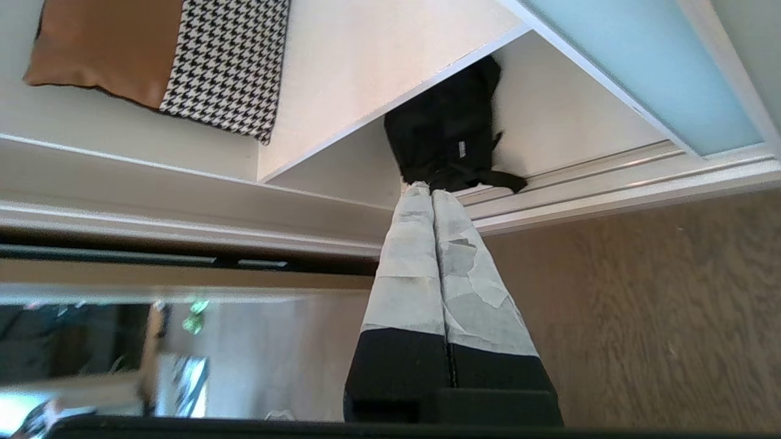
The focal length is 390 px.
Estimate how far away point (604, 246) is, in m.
0.84
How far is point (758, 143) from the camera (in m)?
0.60
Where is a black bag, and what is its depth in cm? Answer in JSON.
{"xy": [440, 124], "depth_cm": 100.2}
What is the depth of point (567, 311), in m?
0.88
